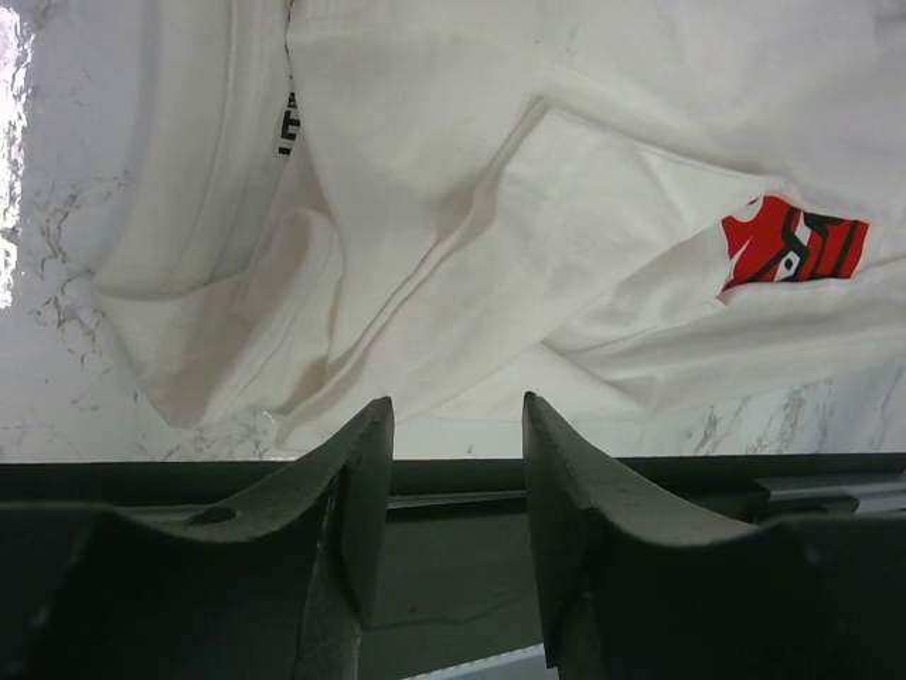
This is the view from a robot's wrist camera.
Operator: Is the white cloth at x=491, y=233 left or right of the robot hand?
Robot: Right.
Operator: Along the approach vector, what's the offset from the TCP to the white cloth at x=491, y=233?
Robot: 0.107 metres.
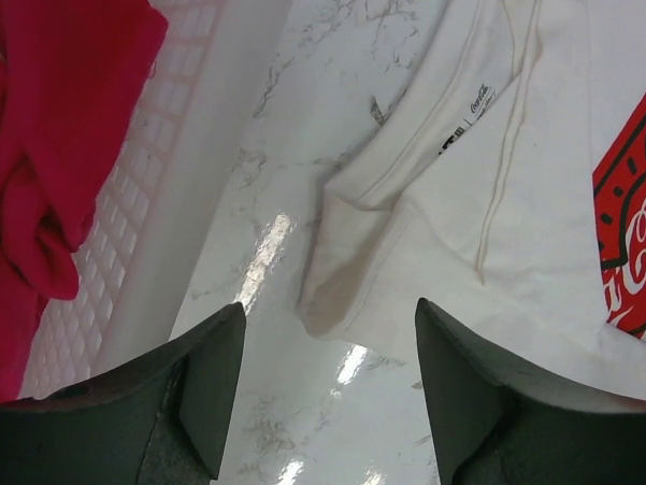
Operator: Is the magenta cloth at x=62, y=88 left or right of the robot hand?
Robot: Left.
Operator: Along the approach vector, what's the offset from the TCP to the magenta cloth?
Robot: 0.039 metres.
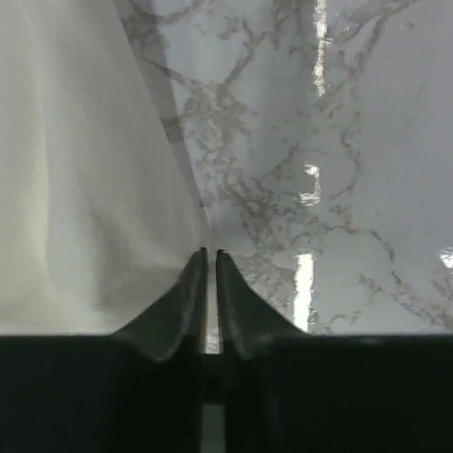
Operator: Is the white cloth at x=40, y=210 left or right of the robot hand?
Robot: Left.
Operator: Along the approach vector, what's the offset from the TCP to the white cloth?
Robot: 0.011 metres.
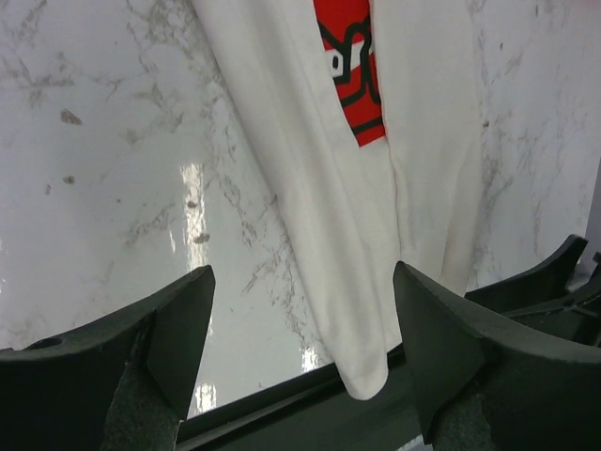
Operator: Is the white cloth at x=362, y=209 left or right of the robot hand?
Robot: Right.
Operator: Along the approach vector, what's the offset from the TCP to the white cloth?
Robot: 0.143 metres.
